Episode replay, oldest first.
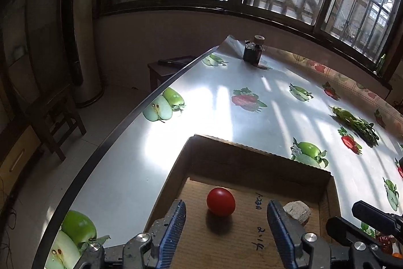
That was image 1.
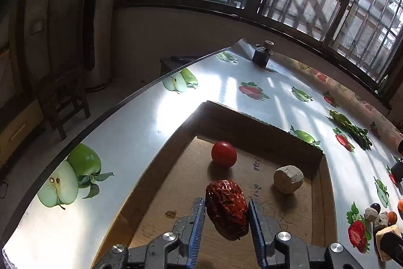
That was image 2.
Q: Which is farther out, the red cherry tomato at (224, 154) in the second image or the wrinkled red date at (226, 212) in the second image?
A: Probably the red cherry tomato.
